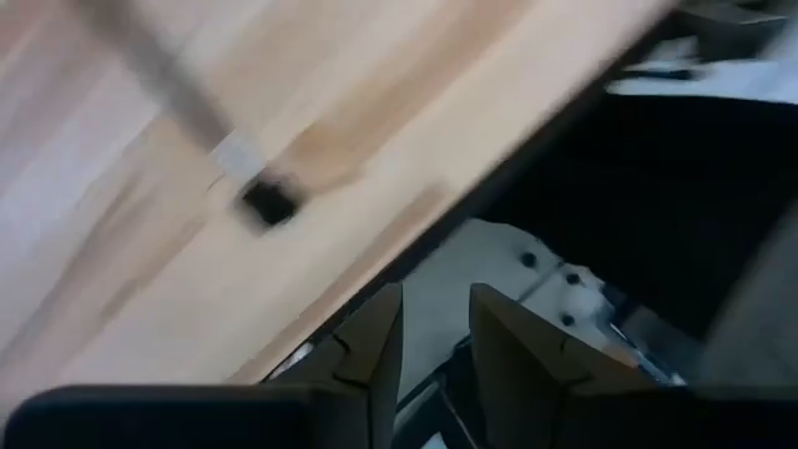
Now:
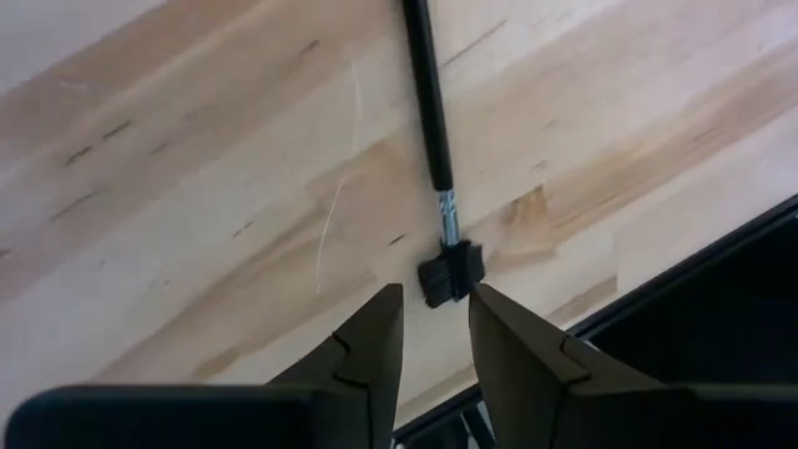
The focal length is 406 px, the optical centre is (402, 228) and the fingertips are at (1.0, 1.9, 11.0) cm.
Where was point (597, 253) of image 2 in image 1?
[405, 166]
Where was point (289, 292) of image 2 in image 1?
[142, 246]
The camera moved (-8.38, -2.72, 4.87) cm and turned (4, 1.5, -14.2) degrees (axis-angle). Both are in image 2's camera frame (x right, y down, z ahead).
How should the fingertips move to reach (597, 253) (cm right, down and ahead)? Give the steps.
Match in image 1: (405, 166)
Lens distortion: small
Corrected for the turn = (405, 166) rotated by (-4, -1.5, 14.2) degrees = (406, 196)
Shift in x = 406 − 597 = -191 px
Pixels from centre = 406 − 402 = 4 px
Depth = (focal length × move right − pixels from centre × move ahead) / shift = (406 × (-8.38) − 4 × 4.87) / (-191) = (-3402.28 − 19.48) / (-191) = -3421.76 / (-191) = 17.9 cm
Right of the camera = (x − centre x) × depth / focal length = (597 − 402) × 17.9 / 406 = 8.6 cm
Down from the camera = (y − centre y) × depth / focal length = (253 − 228) × 17.9 / 406 = 1.1 cm
From the fingertips = (right, down, depth) − fingertips = (8.6, 1.1, 17.9) − (1.0, 1.9, 11.0) = (7.6, -0.8, 6.9) cm
Between the fingers? no
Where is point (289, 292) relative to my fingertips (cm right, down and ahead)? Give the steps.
Match in image 1: (142, 246)
Lens distortion: small
Corrected for the turn = (142, 246) rotated by (-4, -1.5, 14.2) degrees = (127, 208)
Shift in x = 127 − 289 = -162 px
Pixels from centre = 127 − 402 = -275 px
Depth = (focal length × move right − pixels from centre × move ahead) / shift = (406 × (-8.38) − (-275) × 4.87) / (-162) = (-3402.28 − (-1339.25)) / (-162) = -2063.03 / (-162) = 12.7 cm
Right of the camera = (x − centre x) × depth / focal length = (289 − 402) × 12.7 / 406 = -3.5 cm
Down from the camera = (y − centre y) × depth / focal length = (292 − 228) × 12.7 / 406 = 2.0 cm
From the fingertips = (right, down, depth) − fingertips = (-3.5, 2.0, 12.7) − (1.0, 1.9, 11.0) = (-4.5, 0.1, 1.7) cm
Between the fingers? no
